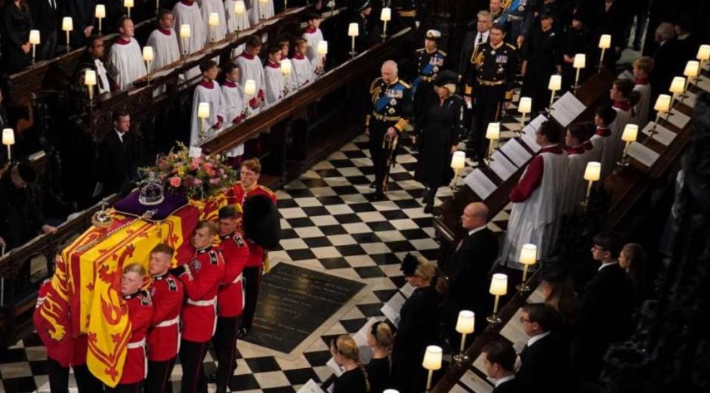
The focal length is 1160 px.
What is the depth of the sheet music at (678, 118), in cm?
1358.6
